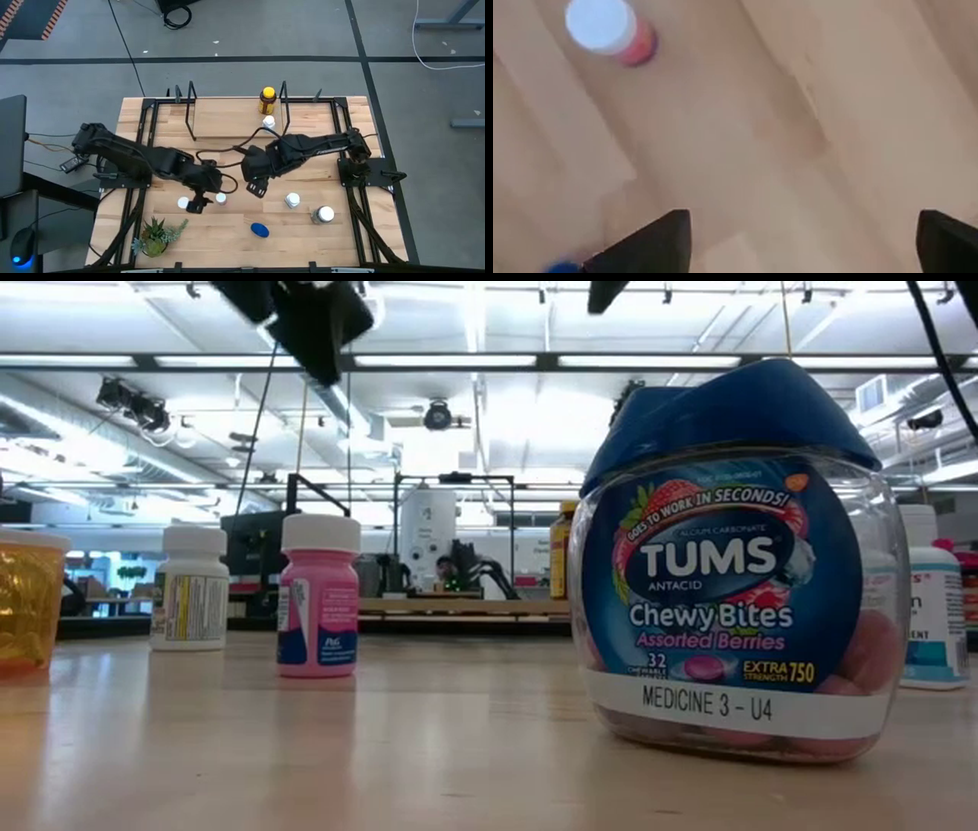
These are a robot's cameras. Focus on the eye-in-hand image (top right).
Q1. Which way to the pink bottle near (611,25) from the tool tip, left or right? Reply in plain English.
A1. Measured against the claw, the pink bottle near (611,25) lies left.

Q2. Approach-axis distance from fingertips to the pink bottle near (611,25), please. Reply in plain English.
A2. The approach-axis offset between the TCP and the pink bottle near (611,25) is 18.6 centimeters.

